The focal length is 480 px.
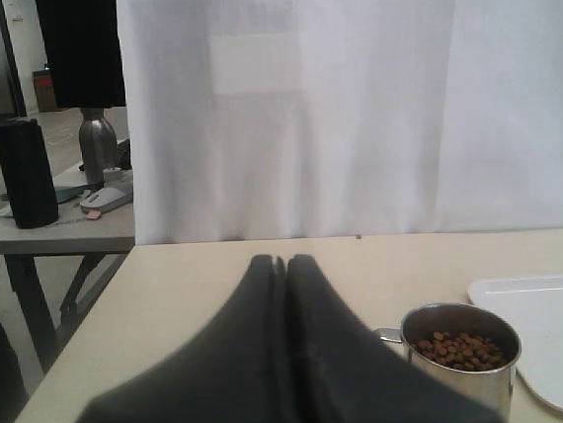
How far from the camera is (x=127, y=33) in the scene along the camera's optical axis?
59.7 cm

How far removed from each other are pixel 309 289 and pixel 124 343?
0.45m

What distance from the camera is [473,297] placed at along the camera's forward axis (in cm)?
52.8

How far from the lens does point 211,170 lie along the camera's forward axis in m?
0.67

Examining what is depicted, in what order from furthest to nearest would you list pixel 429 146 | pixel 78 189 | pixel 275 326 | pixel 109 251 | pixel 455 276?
1. pixel 78 189
2. pixel 109 251
3. pixel 429 146
4. pixel 455 276
5. pixel 275 326

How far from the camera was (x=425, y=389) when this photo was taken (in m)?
0.07

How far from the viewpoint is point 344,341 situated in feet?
0.26

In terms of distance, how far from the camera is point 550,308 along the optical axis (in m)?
0.51

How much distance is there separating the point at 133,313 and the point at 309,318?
49.9cm

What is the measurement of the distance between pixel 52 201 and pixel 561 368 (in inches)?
33.63

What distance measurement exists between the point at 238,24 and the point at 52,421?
45.7cm

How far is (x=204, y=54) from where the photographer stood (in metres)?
0.61

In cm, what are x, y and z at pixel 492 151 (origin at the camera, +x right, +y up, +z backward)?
(28.3, 8.1, -64.9)

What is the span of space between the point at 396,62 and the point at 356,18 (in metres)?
0.07

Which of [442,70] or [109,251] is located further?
[109,251]

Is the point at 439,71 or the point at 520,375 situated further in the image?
the point at 439,71

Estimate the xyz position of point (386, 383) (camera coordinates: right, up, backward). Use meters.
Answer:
(0.014, -0.023, -0.066)

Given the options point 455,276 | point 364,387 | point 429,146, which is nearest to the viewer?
point 364,387

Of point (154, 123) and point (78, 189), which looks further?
point (78, 189)

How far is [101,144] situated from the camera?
1.07 metres

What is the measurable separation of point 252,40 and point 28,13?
346.5 cm

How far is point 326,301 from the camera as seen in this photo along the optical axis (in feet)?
0.30

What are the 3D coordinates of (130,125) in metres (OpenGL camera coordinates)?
(-0.198, 0.114, -0.641)
